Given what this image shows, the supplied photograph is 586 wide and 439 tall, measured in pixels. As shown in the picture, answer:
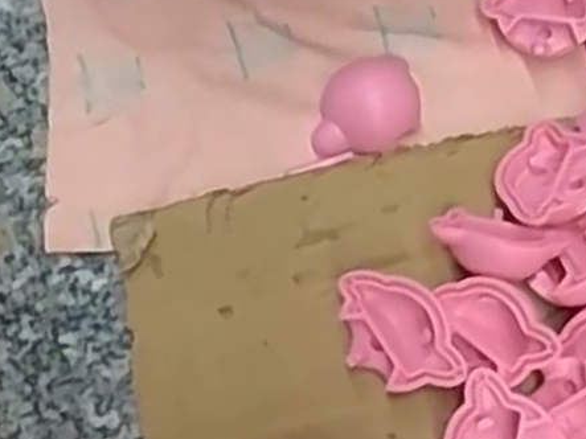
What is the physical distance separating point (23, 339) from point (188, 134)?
0.07 meters

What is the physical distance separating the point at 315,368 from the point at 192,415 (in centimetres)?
3.5

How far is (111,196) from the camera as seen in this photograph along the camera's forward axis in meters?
0.28

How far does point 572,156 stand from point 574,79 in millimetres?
39

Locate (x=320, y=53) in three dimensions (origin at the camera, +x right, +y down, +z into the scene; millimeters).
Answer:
(8, -50, 297)

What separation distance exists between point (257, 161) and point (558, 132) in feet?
0.28

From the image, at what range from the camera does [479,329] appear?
0.866 ft

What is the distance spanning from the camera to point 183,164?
0.933ft

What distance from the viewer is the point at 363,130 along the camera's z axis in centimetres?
28.1

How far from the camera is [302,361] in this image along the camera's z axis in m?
0.27

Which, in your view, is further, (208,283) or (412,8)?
(412,8)

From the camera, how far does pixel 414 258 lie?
0.906ft

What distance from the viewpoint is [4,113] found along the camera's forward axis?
0.29m

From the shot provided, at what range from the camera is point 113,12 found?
30.0 centimetres

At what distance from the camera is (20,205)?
0.28m

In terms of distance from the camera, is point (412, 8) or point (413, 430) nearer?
point (413, 430)

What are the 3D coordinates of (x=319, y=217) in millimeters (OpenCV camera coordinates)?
(7, -1, 278)

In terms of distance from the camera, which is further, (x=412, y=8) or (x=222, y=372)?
(x=412, y=8)

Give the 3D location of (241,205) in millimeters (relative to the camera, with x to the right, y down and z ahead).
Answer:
(-14, -4, 279)

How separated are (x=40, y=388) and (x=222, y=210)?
0.07 meters
